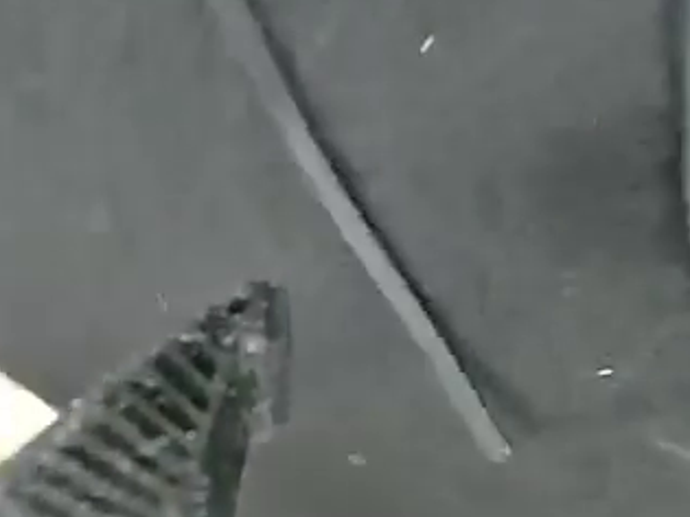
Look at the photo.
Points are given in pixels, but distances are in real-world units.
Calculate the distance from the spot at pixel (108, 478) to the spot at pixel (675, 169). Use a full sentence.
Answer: The real-world distance between the spot at pixel (108, 478) and the spot at pixel (675, 169) is approximately 103 mm.
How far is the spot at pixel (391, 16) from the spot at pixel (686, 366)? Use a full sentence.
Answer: The spot at pixel (686, 366) lies at a distance from the spot at pixel (391, 16) of about 86 mm.
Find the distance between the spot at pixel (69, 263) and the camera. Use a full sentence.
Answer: The camera depth at the spot at pixel (69, 263) is 198 mm.
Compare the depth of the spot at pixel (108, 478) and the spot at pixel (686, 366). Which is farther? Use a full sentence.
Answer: When the spot at pixel (108, 478) and the spot at pixel (686, 366) are compared by camera distance, the farther is the spot at pixel (686, 366).
